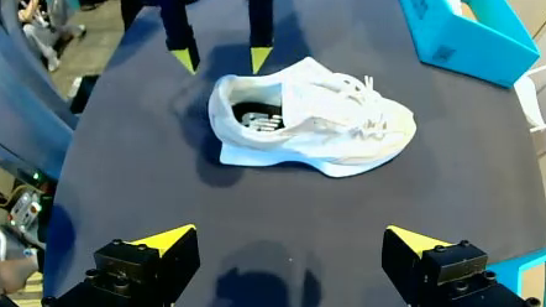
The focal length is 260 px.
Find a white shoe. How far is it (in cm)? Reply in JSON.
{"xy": [311, 115], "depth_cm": 26.3}
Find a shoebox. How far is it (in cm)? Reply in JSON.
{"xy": [492, 48], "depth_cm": 40.3}
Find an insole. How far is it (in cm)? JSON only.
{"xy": [262, 116], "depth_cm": 34.3}
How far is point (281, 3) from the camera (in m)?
0.527
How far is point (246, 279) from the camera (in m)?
0.288
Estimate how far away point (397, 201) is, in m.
0.349
